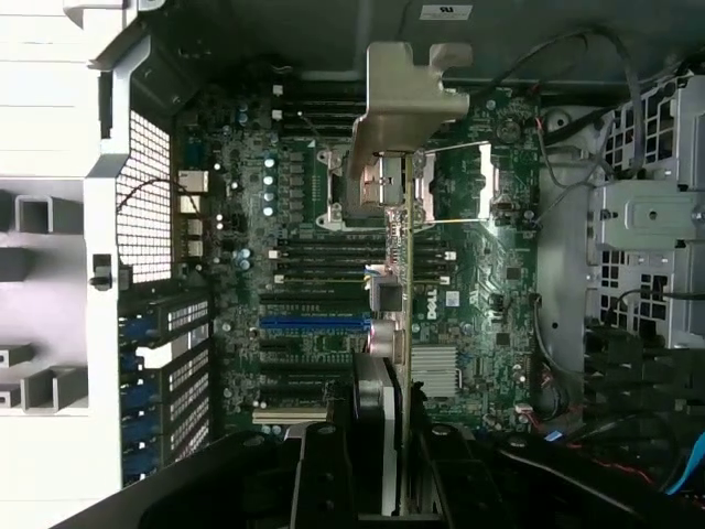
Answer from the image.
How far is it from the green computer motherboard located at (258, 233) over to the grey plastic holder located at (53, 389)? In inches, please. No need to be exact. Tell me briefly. roughly 9 inches
